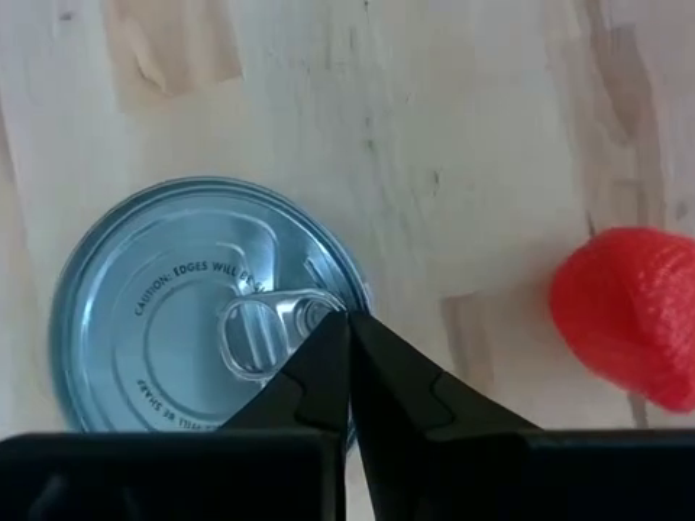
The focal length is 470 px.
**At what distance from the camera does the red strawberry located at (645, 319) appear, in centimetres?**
10.0

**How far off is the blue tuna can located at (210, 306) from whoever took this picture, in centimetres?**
11.7

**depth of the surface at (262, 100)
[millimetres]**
144

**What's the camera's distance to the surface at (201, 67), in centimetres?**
14.6

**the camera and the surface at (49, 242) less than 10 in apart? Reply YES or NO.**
YES

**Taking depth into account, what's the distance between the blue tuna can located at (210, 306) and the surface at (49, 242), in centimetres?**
7.7

